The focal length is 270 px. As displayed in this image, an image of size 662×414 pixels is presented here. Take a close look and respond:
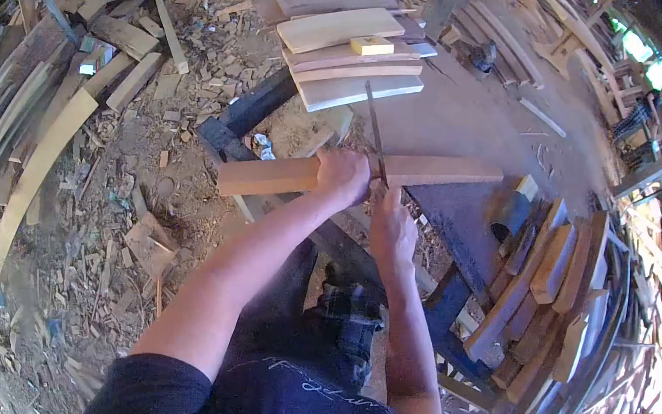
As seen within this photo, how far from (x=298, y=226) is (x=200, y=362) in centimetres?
19.9

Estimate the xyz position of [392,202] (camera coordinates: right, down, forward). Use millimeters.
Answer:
(93, -7, 400)

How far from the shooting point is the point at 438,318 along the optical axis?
0.414 metres

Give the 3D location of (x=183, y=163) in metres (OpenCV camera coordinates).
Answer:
(-0.692, -0.217, 1.133)

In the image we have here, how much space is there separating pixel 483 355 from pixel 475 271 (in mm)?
159

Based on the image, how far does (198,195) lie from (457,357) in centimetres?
113.0

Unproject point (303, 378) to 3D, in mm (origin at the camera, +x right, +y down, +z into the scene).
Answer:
(-24, 172, 230)

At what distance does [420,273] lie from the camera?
1070mm

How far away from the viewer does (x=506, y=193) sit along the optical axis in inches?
19.41

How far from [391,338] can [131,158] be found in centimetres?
141.4

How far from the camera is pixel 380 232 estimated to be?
1.246 ft

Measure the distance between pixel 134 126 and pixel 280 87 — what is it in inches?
45.14

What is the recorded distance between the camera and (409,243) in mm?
379

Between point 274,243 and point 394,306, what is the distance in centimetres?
18.9

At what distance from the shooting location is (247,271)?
10.59 inches

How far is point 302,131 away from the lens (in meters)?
1.216

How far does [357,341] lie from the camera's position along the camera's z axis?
503 mm

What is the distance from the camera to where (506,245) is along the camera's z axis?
1.471 ft
